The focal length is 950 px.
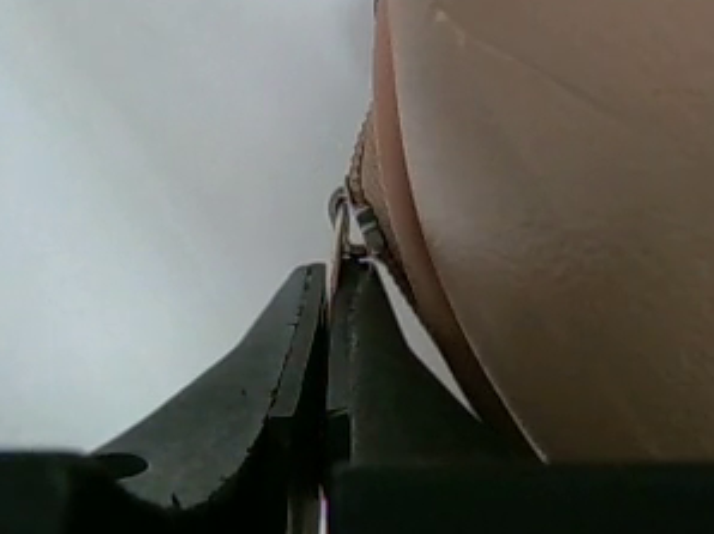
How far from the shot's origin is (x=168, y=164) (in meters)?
0.277

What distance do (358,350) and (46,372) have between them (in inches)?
7.53

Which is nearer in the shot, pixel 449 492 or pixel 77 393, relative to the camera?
pixel 449 492

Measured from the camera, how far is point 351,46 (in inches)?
10.68

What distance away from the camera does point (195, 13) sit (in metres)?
0.282

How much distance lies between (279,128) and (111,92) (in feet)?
0.180

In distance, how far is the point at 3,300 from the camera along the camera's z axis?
28.0cm

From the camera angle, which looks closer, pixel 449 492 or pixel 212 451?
pixel 449 492

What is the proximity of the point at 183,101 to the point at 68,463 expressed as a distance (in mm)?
253

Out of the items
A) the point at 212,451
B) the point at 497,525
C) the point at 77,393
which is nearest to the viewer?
the point at 497,525

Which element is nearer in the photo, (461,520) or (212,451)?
(461,520)

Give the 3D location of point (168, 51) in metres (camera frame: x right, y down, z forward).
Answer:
(-0.057, -0.065, 0.282)

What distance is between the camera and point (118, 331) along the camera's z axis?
10.72 inches

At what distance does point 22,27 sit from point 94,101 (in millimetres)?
37

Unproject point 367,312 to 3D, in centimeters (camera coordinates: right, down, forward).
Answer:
(0.1, 0.6, 12.0)

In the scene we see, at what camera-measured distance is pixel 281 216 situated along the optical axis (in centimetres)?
26.8

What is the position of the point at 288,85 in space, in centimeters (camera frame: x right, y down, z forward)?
(-2.0, -5.3, 27.3)

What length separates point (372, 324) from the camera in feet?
0.378

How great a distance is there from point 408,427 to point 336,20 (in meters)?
0.207

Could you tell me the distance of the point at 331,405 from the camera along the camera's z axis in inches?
3.63

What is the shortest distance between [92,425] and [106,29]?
118 millimetres

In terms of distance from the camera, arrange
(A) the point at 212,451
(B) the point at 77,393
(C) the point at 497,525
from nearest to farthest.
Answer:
(C) the point at 497,525
(A) the point at 212,451
(B) the point at 77,393

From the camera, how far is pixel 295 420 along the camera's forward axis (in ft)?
0.294
